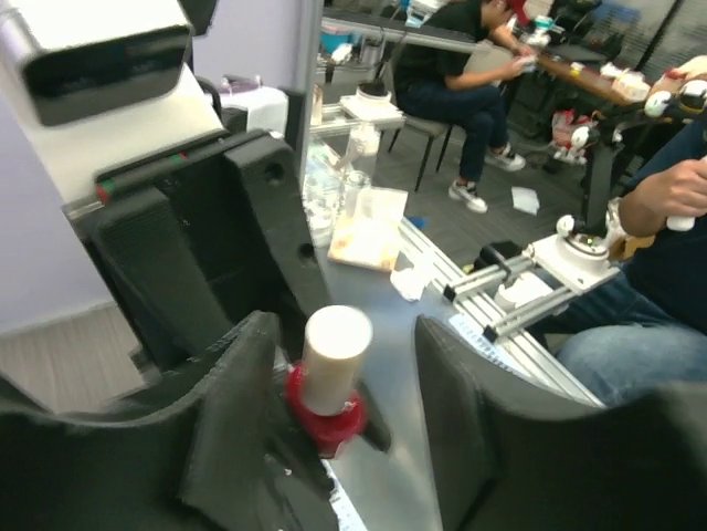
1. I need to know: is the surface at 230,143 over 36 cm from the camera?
No.
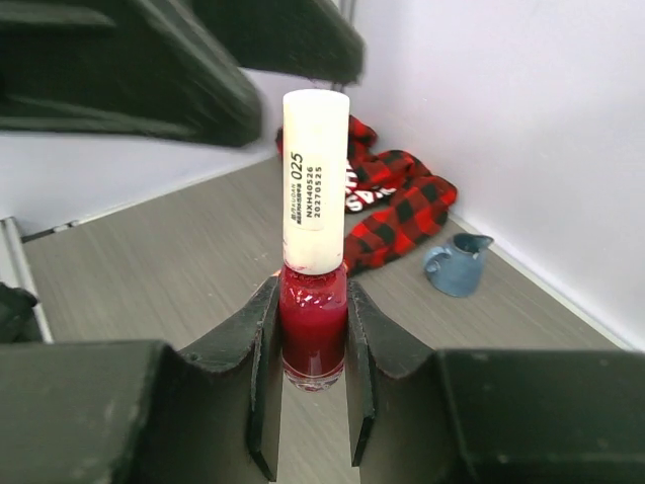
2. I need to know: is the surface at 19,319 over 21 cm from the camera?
Yes.
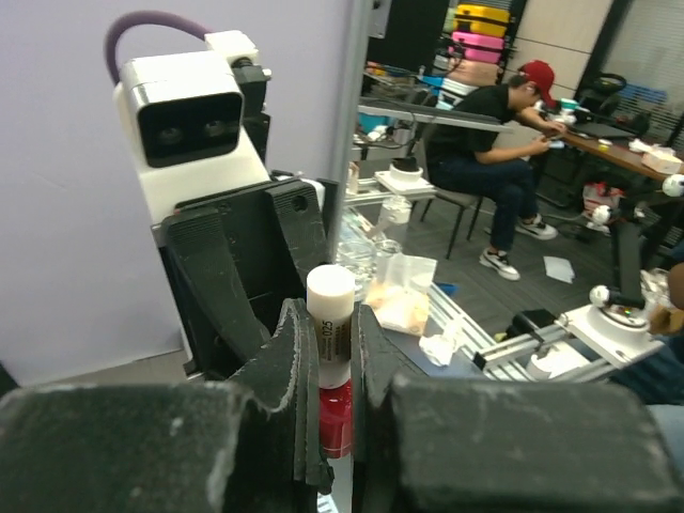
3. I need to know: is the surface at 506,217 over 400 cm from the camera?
No.
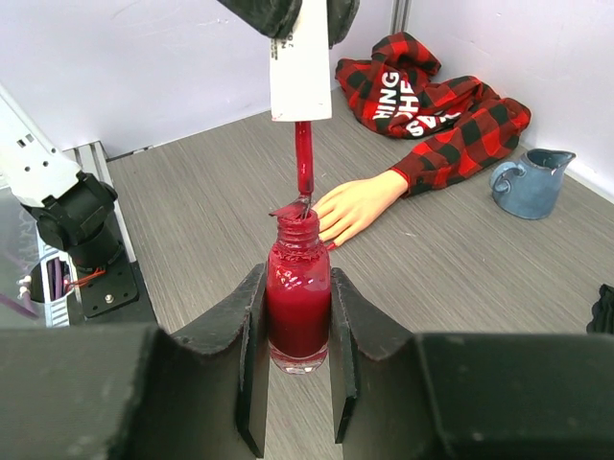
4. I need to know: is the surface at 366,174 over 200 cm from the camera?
No.
